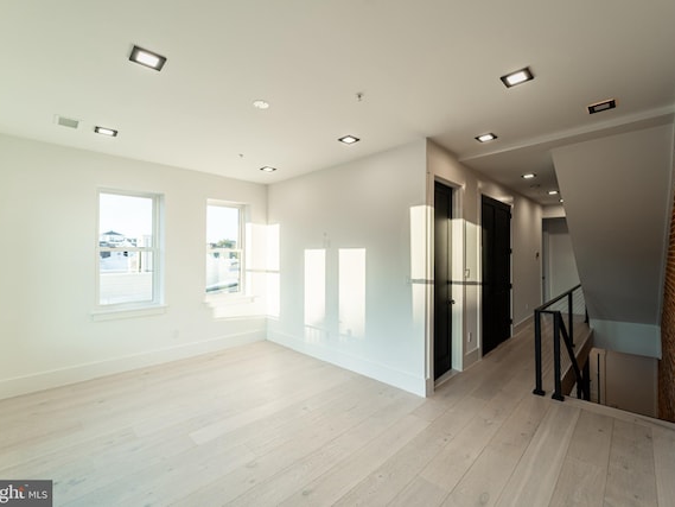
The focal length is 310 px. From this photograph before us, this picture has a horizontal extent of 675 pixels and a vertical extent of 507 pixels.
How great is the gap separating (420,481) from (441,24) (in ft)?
8.84

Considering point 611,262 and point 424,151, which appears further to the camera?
point 611,262

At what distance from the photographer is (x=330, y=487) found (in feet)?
6.38

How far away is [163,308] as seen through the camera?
4259 millimetres

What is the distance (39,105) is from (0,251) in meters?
1.62

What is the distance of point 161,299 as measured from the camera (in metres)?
4.32

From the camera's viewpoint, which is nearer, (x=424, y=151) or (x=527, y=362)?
(x=424, y=151)

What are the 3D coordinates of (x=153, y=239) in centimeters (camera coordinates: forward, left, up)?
(439, 252, 20)

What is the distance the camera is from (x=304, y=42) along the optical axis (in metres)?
1.78

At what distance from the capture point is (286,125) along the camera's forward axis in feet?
9.58

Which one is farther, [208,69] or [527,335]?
[527,335]

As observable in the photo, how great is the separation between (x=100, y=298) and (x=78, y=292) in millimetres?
252

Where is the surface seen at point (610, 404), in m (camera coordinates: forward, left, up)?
(5.17, -4.72, -2.60)

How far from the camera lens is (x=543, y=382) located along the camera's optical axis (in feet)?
11.2

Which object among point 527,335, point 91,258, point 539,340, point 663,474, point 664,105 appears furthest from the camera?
point 527,335

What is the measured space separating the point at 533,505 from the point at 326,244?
323 cm

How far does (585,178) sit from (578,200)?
33 centimetres

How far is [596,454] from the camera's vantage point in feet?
7.05

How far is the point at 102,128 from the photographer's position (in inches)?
122

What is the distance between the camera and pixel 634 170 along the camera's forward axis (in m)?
2.95

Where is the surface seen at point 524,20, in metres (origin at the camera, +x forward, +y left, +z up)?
(1.57, -0.97, 1.20)

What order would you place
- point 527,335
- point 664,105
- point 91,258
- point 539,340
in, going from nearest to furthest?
point 664,105 < point 539,340 < point 91,258 < point 527,335

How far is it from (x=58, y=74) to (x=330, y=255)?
117 inches
